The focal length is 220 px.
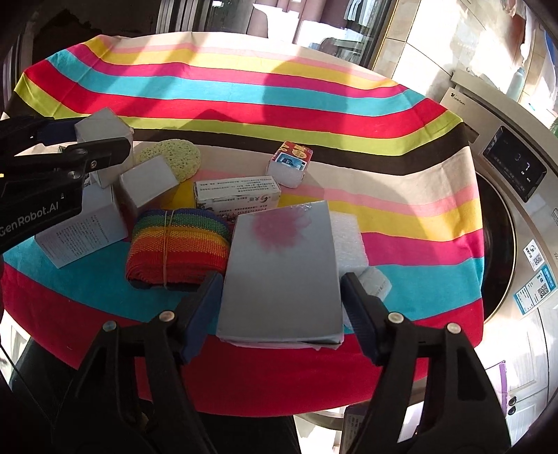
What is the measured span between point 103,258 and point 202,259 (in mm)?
99

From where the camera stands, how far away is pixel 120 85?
0.983 ft

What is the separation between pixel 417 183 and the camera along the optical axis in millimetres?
307

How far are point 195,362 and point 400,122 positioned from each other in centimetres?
47.8

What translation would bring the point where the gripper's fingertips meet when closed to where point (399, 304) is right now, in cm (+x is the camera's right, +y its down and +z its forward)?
(10.7, 4.5, 3.8)

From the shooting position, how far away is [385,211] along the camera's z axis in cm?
26.5

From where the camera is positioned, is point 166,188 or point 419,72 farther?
point 419,72

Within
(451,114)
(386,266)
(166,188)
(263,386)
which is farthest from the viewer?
(451,114)

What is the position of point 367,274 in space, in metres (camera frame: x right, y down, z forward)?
(0.066, 0.045, 0.154)

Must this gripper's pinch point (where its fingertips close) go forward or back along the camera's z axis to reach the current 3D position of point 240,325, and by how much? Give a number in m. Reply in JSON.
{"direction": "back", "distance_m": 0.032}

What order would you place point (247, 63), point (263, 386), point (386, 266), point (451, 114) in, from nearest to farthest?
point (263, 386), point (386, 266), point (451, 114), point (247, 63)

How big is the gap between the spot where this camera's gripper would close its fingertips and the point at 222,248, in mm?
44

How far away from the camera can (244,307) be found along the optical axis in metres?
0.105

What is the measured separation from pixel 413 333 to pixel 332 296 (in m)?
0.045

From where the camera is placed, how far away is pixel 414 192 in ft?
0.996

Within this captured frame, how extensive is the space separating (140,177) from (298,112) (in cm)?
32.0

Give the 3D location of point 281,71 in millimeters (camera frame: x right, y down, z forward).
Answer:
(-3, -328, 403)

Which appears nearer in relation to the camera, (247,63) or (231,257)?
(231,257)

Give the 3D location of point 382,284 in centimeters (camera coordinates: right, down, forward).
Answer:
(7.6, 5.2, 14.6)

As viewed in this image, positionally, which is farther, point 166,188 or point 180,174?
point 180,174

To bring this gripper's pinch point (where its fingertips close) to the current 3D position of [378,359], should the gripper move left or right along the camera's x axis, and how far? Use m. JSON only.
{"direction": "right", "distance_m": 0.034}

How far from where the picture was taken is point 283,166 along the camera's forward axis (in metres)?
0.227

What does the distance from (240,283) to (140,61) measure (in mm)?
554

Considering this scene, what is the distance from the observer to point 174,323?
6.8 cm

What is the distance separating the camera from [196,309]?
80 millimetres

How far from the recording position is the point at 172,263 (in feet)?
0.375

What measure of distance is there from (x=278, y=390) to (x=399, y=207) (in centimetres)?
27.6
